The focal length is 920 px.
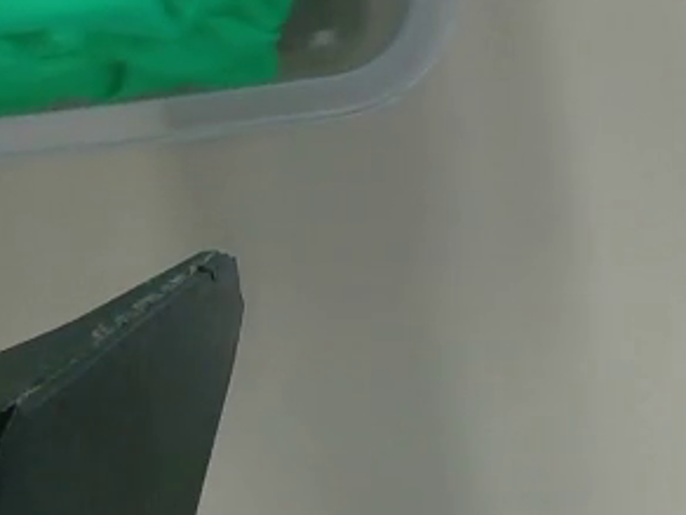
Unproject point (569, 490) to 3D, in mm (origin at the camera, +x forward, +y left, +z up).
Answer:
(372, -92, -94)

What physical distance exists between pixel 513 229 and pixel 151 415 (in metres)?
0.27

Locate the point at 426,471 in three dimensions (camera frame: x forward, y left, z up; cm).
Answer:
(37.7, -3.4, -8.5)

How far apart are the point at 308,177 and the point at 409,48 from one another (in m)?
0.10

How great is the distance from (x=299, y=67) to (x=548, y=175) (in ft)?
0.36

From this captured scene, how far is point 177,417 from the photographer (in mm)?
130

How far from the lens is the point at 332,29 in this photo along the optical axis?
1.205 ft

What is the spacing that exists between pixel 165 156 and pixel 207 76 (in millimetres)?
63

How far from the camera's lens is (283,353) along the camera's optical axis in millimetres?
380

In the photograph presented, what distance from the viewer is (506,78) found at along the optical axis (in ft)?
1.20

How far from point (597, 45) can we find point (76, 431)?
30.7cm

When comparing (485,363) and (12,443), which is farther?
(485,363)

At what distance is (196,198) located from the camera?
14.95 inches

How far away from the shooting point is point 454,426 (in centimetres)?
37.5

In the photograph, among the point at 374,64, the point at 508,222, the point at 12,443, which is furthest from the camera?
the point at 508,222

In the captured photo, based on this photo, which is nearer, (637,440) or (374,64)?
(374,64)

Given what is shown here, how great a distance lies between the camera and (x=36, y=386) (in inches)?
3.84

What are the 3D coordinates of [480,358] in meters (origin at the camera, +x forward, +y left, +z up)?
(0.372, -0.056, -0.040)

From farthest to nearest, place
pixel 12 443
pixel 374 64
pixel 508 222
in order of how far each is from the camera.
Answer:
1. pixel 508 222
2. pixel 374 64
3. pixel 12 443

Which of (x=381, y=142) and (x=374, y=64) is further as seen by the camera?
(x=381, y=142)

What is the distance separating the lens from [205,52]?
1.051 feet

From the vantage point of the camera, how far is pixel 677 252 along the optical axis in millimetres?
362

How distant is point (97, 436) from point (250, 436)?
28.0 cm
